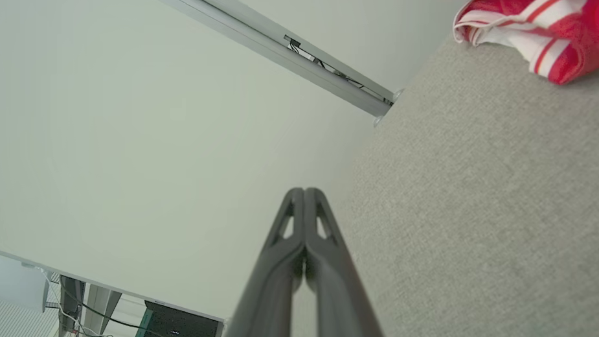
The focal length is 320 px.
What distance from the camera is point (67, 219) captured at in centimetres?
91.6

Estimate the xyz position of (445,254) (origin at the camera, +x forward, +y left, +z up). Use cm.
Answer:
(20.1, -9.6, -5.6)

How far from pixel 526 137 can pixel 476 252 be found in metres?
0.07

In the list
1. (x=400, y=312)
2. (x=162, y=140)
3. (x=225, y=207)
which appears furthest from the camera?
(x=225, y=207)

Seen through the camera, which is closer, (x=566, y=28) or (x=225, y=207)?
(x=566, y=28)

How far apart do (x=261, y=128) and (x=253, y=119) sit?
0.093 feet

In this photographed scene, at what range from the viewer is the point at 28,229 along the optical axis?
94.5 cm

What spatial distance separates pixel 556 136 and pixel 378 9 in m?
0.49

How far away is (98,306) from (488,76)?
1.67 metres

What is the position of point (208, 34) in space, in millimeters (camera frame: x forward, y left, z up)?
(616, 174, 258)

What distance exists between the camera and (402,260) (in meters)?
0.24

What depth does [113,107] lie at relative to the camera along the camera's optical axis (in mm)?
711

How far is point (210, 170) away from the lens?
0.80 meters

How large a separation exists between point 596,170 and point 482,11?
16.7 cm

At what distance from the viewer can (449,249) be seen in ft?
0.66

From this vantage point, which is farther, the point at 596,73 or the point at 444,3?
the point at 444,3

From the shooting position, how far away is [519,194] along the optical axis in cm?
17.3

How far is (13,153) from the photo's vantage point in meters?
0.79

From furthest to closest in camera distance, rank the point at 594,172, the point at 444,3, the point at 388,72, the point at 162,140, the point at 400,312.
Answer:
the point at 162,140 → the point at 388,72 → the point at 444,3 → the point at 400,312 → the point at 594,172

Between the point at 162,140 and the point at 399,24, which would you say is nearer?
the point at 399,24

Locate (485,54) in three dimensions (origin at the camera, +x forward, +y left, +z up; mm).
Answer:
(258, -154, 95)

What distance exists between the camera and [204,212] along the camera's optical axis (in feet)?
2.91

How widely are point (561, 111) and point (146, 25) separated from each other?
66.4 cm
